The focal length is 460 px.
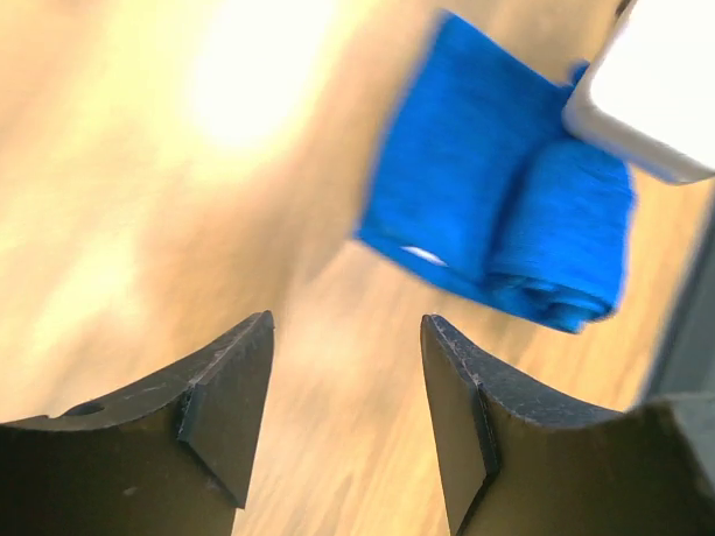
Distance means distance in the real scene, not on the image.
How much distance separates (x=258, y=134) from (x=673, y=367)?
32.2cm

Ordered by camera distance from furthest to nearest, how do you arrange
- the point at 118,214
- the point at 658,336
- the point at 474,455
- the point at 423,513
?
the point at 658,336 → the point at 423,513 → the point at 118,214 → the point at 474,455

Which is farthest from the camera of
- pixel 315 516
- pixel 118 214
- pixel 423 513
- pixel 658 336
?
pixel 658 336

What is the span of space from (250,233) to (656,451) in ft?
0.67

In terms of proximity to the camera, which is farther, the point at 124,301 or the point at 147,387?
the point at 124,301

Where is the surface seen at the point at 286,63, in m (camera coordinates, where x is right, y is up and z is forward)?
(-0.036, 0.103, 0.230)

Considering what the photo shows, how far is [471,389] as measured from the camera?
0.10 m

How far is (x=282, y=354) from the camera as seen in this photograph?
23.2 centimetres

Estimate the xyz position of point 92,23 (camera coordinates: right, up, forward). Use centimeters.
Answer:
(-11.7, 10.8, 20.3)

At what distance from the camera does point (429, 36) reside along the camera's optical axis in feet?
0.84

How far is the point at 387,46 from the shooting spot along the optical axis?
248 millimetres

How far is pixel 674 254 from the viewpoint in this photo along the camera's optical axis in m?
0.32

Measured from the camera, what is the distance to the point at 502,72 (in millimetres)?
263

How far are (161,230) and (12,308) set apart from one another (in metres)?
0.07

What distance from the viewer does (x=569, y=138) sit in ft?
0.85

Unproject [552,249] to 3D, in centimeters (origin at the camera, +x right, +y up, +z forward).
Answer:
(9.3, 0.9, 21.6)

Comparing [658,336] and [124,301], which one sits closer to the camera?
[124,301]

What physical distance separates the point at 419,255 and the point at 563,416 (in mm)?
191

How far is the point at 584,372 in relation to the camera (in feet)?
0.97

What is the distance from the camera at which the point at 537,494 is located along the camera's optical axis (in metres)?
0.07

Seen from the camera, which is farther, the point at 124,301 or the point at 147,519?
the point at 124,301

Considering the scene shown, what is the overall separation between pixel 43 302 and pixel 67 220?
3.7 centimetres

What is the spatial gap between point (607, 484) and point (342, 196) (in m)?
0.20
